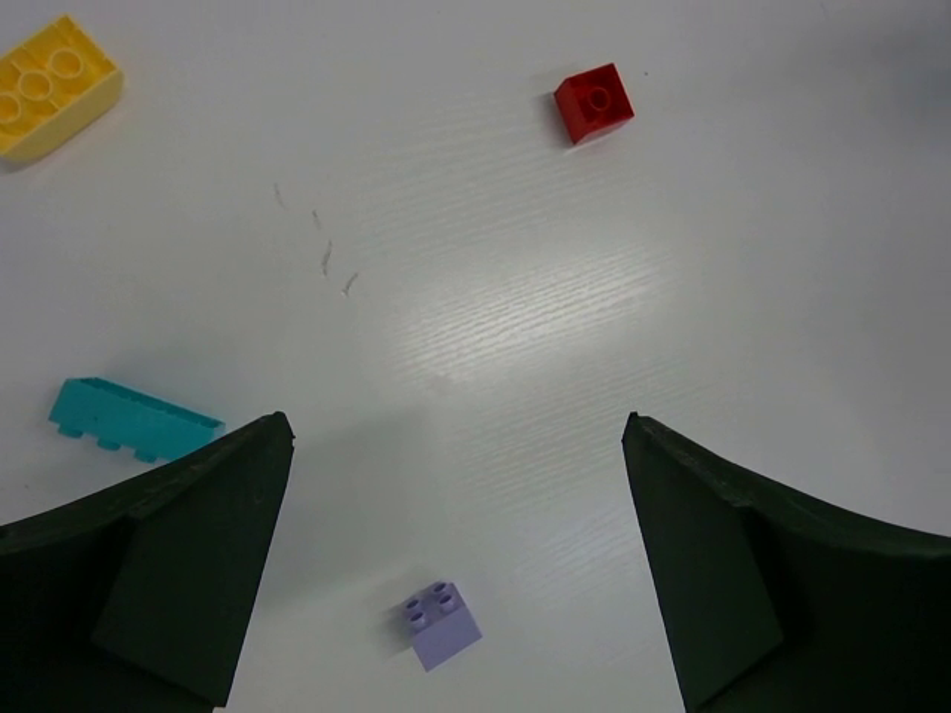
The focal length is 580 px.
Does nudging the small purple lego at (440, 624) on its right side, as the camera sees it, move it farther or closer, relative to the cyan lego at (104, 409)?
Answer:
closer
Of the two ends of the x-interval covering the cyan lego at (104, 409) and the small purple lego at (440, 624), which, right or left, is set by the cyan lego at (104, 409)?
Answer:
left
